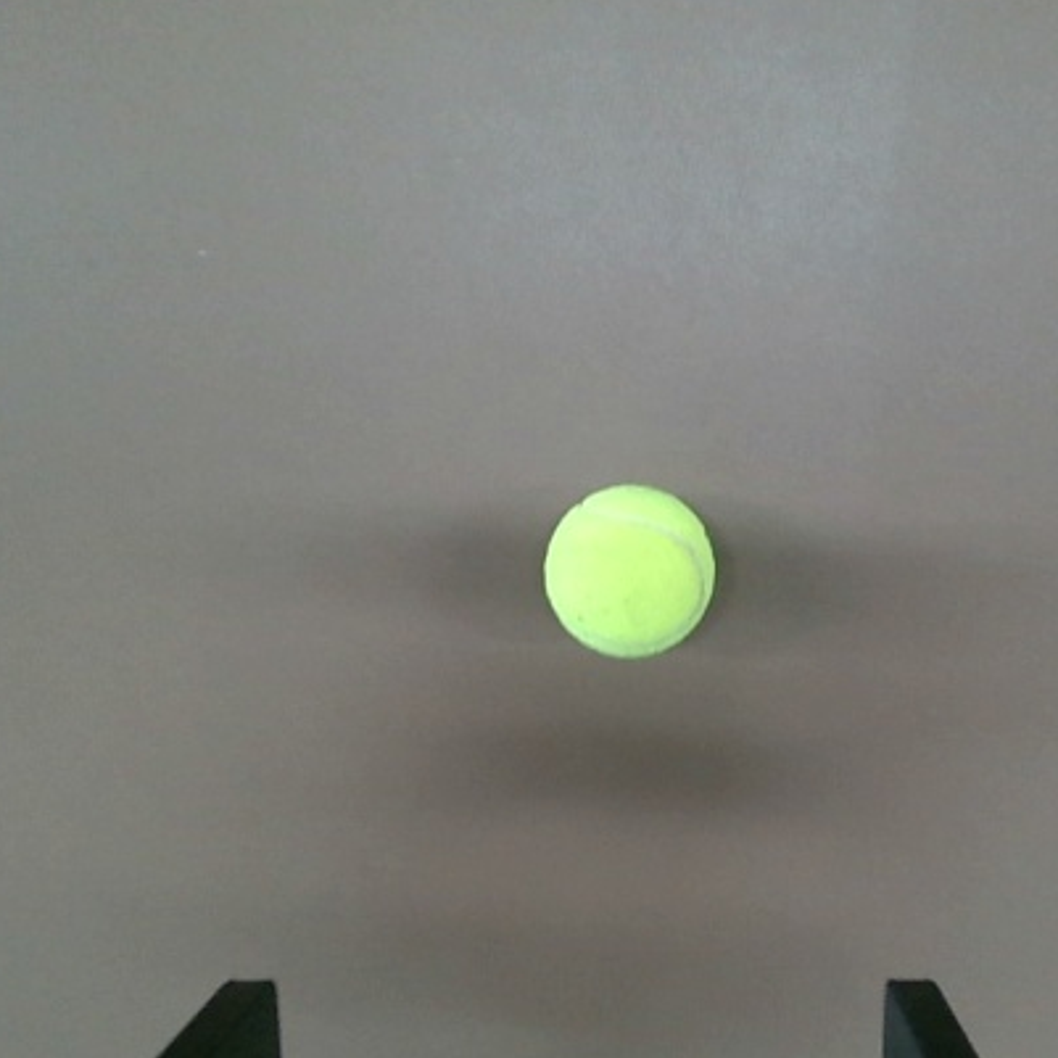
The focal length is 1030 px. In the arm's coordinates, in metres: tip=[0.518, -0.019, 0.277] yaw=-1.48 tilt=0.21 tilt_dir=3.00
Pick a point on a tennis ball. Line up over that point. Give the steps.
Tennis ball: at (626, 571)
Where the gripper would land: (650, 605)
Gap right in the picture ≈ -0.008 m
Gap up in the picture ≈ 0.013 m
Picture right, in the arm's axes = (cos(yaw), sin(yaw)) = (cos(-1.48), sin(-1.48)) = (0.091, -0.996)
Picture up, in the arm's axes = (-sin(yaw), cos(yaw)) = (0.996, 0.091)
Move = gap right · picture right + gap up · picture up = -0.008 · (0.091, -0.996) + 0.013 · (0.996, 0.091) = (0.012, 0.009) m
New position = tip + move = (0.518, -0.019) + (0.012, 0.009) = (0.530, -0.010) m
Distance to move = √(0.012² + 0.009²) = 0.015 m
Lined up already (within 0.02 m)? 0.015 < 0.02, so yes
